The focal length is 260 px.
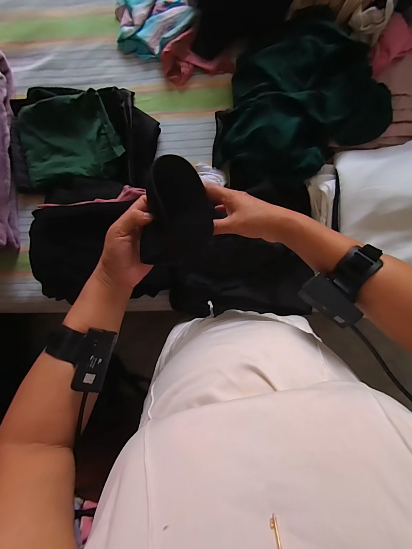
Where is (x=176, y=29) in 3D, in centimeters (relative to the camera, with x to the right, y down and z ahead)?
(-7.3, -59.9, 64.4)

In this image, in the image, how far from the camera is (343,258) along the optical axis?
31.2cm

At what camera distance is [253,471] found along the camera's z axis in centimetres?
19.7

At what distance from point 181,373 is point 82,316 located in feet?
0.47

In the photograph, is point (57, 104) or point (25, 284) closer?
point (57, 104)

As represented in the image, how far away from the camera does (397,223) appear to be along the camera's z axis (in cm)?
55.9

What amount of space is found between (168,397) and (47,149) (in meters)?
0.69

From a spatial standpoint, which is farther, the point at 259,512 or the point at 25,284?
the point at 25,284

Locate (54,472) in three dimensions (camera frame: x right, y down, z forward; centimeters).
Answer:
(-14.5, 19.0, 25.2)

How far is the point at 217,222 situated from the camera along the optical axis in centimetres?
36.5

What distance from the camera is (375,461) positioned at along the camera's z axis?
0.18m

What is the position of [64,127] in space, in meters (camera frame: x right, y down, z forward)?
(-0.355, -0.367, 0.658)

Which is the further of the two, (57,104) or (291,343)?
(57,104)

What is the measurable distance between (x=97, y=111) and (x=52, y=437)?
27.03 inches

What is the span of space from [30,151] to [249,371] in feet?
2.50

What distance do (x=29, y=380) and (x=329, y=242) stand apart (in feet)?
1.28

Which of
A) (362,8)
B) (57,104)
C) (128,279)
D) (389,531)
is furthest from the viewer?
(57,104)

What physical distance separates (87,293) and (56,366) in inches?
3.66

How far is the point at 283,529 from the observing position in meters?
0.17

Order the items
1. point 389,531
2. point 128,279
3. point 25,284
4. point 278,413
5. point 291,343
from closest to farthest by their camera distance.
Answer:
point 389,531 < point 278,413 < point 291,343 < point 128,279 < point 25,284

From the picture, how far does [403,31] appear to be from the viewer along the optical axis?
54.1 centimetres

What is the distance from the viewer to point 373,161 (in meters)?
0.59

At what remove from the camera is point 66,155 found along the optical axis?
665 millimetres
